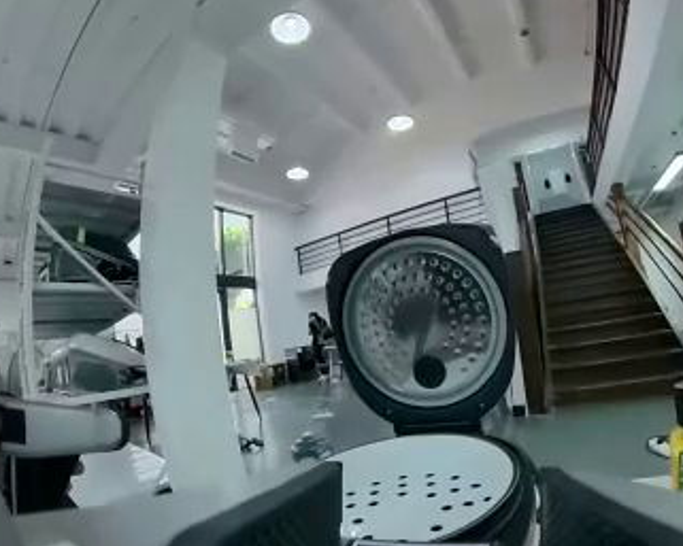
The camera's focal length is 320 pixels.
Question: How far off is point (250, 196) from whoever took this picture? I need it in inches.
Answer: Roughly 303.9 in.

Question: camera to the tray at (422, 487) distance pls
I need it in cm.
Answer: Roughly 30.3 cm.

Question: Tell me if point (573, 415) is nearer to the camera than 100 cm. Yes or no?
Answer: No.

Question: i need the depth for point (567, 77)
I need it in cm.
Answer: Roughly 480.8 cm.

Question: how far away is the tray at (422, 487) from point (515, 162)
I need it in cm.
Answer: Roughly 656.7 cm.

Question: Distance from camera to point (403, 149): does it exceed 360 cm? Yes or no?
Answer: Yes.

